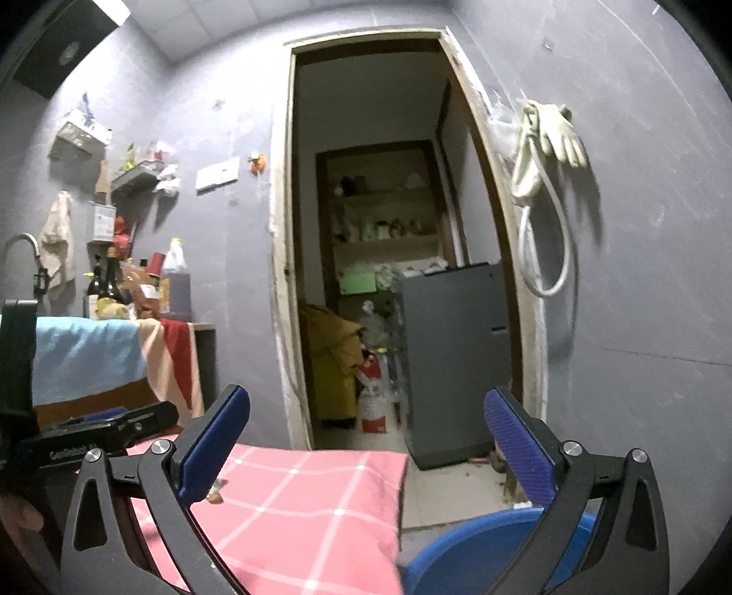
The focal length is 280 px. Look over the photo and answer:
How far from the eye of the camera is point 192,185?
2.651 ft

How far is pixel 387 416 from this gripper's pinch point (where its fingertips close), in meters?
1.611

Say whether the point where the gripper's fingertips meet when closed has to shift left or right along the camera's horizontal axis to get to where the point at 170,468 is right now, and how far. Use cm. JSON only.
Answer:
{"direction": "left", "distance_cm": 5.7}

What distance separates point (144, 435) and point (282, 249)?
71.4 cm

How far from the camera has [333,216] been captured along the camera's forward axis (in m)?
2.076

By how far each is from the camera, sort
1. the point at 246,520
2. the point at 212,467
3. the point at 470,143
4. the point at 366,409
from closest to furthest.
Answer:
the point at 212,467, the point at 246,520, the point at 470,143, the point at 366,409

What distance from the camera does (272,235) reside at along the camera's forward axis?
2.561 feet

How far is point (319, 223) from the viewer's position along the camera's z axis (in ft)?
6.690

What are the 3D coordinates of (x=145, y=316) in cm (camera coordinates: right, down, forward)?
(-63.0, 3.3, 63.4)

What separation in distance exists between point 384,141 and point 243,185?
5.455 ft

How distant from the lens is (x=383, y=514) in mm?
245

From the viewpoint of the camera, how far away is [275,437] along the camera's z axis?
2.467 feet

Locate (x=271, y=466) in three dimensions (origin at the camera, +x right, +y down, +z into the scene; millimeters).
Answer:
(-145, 254, 375)

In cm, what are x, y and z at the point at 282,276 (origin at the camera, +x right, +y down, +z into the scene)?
(-23.1, -8.2, 77.5)

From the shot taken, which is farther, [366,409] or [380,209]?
[380,209]

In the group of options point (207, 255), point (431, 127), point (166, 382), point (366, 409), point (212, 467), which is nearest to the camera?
point (212, 467)

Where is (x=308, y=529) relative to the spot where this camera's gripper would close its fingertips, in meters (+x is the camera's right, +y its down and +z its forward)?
(-0.057, 0.192, 0.087)

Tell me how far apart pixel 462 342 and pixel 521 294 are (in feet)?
1.267

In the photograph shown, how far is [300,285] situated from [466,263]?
1310mm

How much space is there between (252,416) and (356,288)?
126.7 cm

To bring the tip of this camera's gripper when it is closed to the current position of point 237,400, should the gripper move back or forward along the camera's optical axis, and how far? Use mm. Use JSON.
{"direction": "back", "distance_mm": 33}

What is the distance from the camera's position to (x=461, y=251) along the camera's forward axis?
6.105ft

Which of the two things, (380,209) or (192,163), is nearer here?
(192,163)

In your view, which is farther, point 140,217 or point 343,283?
point 343,283

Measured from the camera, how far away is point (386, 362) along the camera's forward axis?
5.531 ft

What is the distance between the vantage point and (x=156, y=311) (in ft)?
2.158

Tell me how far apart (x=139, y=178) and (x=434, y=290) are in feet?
4.167
